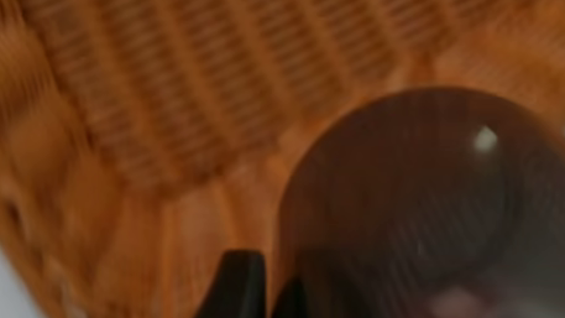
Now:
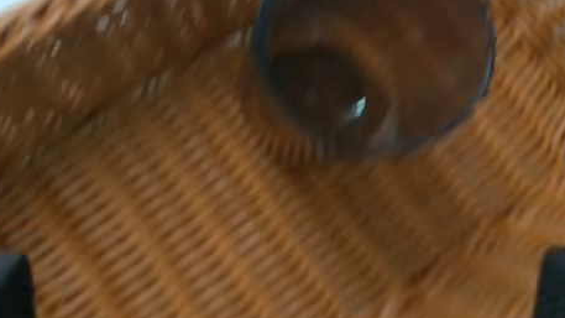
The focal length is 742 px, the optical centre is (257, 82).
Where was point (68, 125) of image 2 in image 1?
out of view
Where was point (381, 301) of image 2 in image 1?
[390, 72]
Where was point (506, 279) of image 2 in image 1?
[528, 55]
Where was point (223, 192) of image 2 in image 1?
out of view
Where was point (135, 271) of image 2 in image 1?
[136, 8]
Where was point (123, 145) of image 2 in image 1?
out of view
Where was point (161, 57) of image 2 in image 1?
out of view
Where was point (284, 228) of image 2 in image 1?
out of view
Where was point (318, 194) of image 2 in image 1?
out of view
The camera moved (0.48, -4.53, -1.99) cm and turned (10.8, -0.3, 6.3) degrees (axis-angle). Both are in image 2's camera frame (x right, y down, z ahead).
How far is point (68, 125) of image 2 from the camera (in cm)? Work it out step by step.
Match in image 1: out of view, so can't triangulate
Depth by eye: about 30.7 cm
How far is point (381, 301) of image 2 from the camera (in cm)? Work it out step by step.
Match in image 1: (390, 72)
Lens distortion: small
With the camera's turn undone = (390, 72) rotated by (-10.8, 0.3, -6.3) degrees = (402, 198)
Disparity in y = 198 - 301 = -103 px
Pixels from centre = 198 - 82 = 116 px
Depth = (focal length * move down - pixels from centre * move ahead) / disparity = (742 * (-4.53) - 116 * (-1.99)) / (-103) = (-3361.26 - (-230.84)) / (-103) = -3130.42 / (-103) = 30.4 cm
